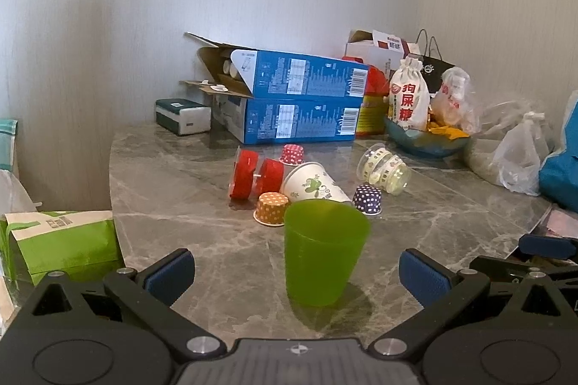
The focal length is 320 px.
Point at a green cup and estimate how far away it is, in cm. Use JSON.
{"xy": [313, 252], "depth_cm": 24.1}
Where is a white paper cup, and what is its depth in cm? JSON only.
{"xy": [308, 181], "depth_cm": 39.3}
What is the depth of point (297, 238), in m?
0.242
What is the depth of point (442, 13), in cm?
105.6
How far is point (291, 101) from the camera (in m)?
0.677
